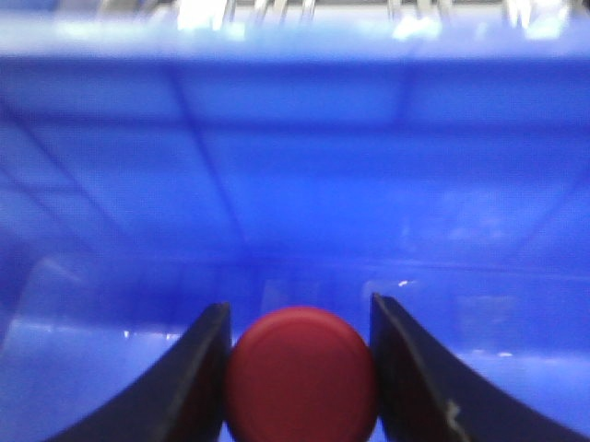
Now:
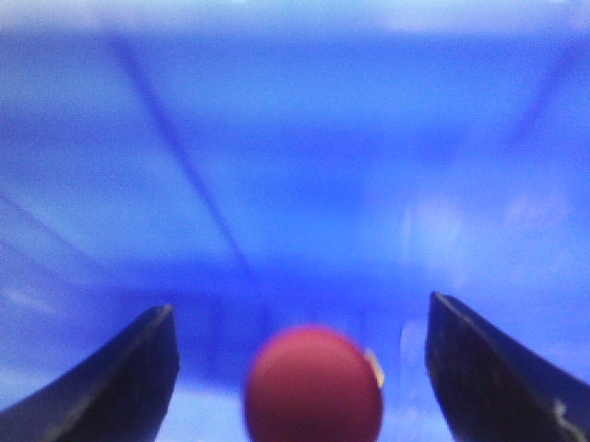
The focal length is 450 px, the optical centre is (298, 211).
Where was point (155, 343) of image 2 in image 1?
on the gripper
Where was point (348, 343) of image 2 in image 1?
moved
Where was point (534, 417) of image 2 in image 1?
on the gripper
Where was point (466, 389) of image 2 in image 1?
on the gripper
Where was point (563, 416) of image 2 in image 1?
on the gripper
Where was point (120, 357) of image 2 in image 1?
on the gripper
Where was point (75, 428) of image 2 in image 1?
on the gripper
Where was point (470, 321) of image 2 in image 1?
on the gripper
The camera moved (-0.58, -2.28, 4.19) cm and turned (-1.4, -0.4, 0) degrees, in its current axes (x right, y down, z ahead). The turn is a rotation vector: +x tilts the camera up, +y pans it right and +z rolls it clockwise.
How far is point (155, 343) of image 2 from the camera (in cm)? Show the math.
Match in image 1: it moves with the camera, so can't triangulate
Depth ≈ 10.1 cm
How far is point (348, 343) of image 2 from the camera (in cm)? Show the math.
Match in image 1: it moved, so can't triangulate
Depth ≈ 14.4 cm
